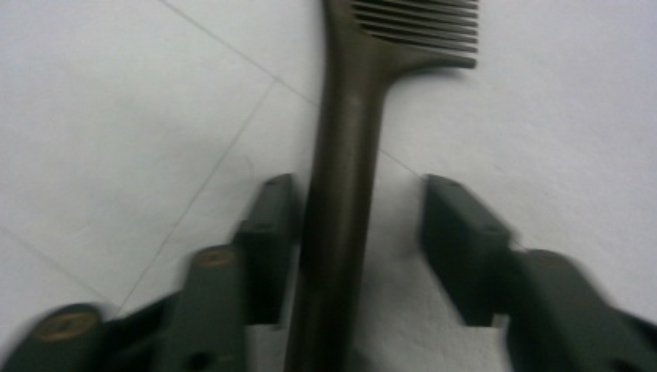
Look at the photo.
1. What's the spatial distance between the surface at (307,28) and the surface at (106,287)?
The real-world distance between the surface at (307,28) and the surface at (106,287) is approximately 4.3 inches.
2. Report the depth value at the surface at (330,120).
The surface at (330,120) lies at roughly 3.4 inches from the camera.
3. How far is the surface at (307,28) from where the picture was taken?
Relative to the camera, the surface at (307,28) sits at a depth of 4.2 inches.
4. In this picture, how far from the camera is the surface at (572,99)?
In this image, the depth of the surface at (572,99) is roughly 4.2 inches.
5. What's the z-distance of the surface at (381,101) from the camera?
The surface at (381,101) appears at a camera distance of 3.5 inches.
